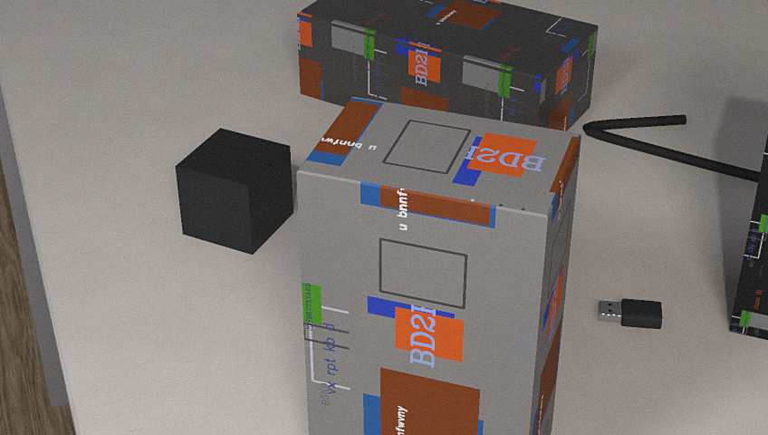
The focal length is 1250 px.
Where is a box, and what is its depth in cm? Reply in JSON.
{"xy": [434, 272], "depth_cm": 49.1}
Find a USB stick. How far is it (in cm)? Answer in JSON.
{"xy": [632, 313], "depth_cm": 66.6}
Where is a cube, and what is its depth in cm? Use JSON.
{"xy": [235, 190], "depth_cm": 70.3}
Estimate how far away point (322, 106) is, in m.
0.869
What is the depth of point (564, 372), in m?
0.639
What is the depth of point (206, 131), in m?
0.840
